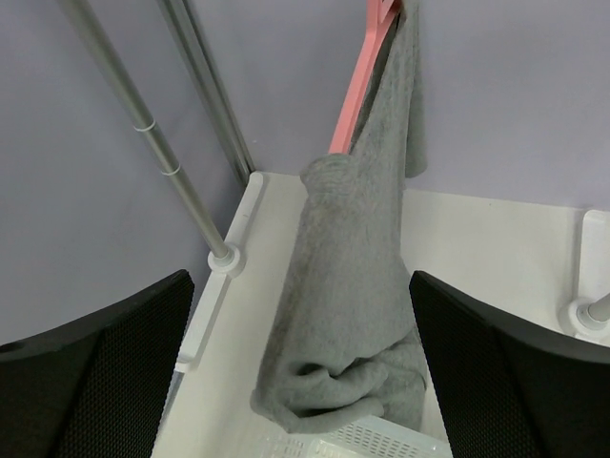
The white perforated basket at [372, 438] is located 351 millimeters from the end effector's fingertips.
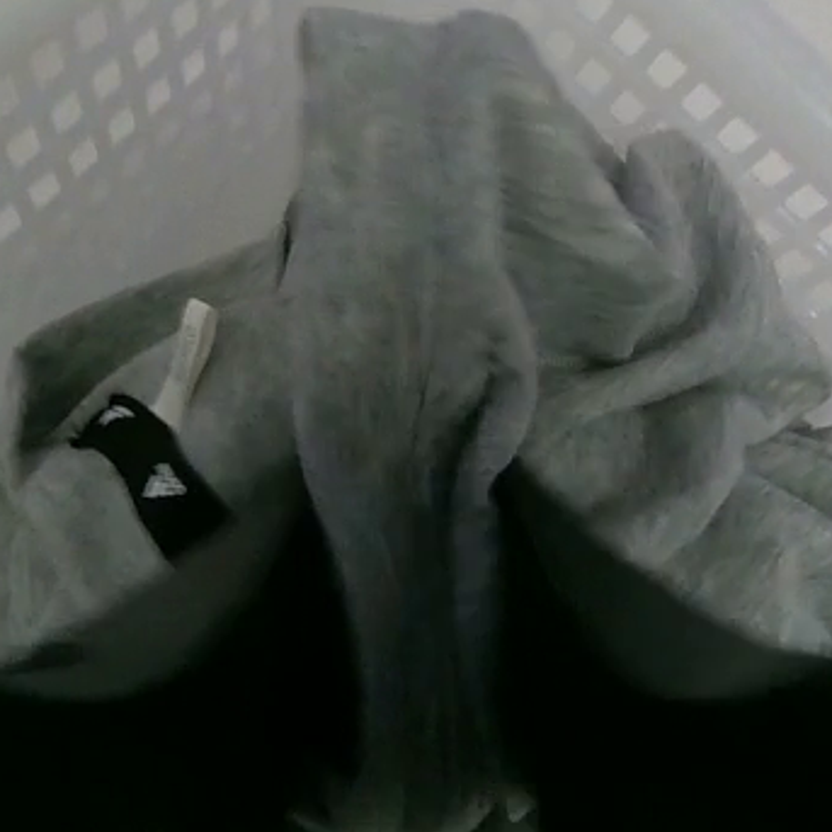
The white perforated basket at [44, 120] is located 94 millimeters from the end effector's fingertips.
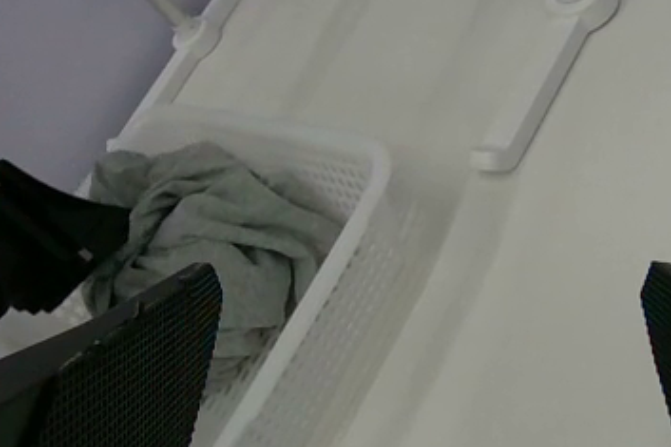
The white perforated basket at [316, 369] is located 374 millimeters from the end effector's fingertips.
